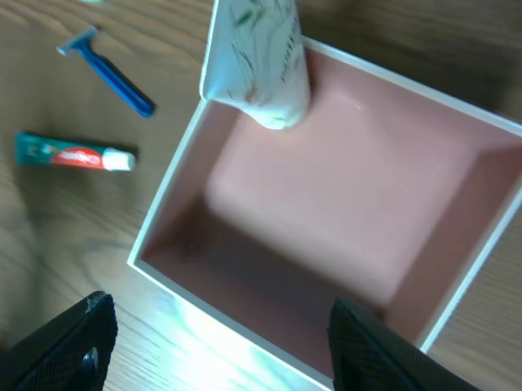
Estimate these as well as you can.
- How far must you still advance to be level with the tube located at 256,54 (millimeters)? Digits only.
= 77
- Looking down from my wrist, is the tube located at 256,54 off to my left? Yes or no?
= No
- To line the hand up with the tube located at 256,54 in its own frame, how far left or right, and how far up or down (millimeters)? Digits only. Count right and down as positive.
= [15, -63]
